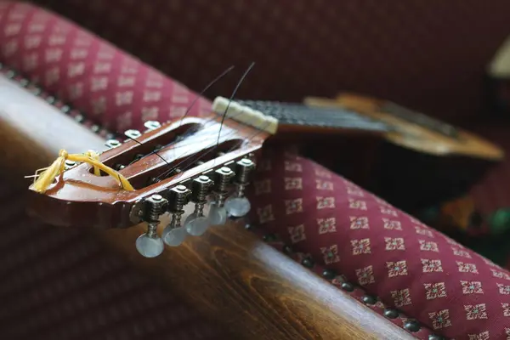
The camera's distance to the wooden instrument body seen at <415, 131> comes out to 31.4 in.
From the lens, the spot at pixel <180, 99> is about 21.7 in away.
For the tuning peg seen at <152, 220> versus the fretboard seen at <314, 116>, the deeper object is the fretboard.
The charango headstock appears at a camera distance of 17.5 in.
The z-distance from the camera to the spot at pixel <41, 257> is 25.7 in.
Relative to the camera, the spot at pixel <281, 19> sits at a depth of 29.6 in.
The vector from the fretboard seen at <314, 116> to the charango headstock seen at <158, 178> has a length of 8.5 in.
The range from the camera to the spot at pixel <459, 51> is 38.0 in.
